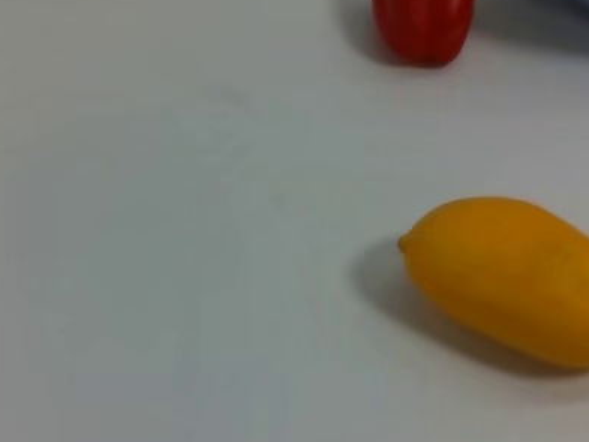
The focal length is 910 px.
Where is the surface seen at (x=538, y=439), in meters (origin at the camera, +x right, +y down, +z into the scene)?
(0.104, 0.093, 0.388)

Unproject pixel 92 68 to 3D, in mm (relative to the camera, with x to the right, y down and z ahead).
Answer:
(-125, -94, 564)

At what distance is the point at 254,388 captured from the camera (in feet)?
1.321

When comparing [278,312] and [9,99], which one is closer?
[278,312]

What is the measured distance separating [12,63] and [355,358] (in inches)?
11.73

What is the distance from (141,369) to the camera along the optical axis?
1.340ft

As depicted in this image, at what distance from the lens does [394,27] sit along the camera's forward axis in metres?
0.554

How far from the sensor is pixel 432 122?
53.6cm

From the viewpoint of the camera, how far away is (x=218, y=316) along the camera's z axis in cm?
43.1

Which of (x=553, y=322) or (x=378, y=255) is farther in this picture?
(x=378, y=255)

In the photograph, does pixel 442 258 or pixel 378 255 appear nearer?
pixel 442 258

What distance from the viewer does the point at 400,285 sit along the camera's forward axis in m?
0.447

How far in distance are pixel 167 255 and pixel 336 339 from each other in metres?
0.099

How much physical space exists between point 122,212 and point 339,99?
0.502 feet

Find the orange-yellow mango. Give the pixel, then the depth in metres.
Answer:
[538, 280], 0.371 metres

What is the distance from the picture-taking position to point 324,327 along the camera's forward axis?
0.428 meters

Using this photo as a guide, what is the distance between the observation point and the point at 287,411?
1.295ft

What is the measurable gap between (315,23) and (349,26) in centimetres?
2.3
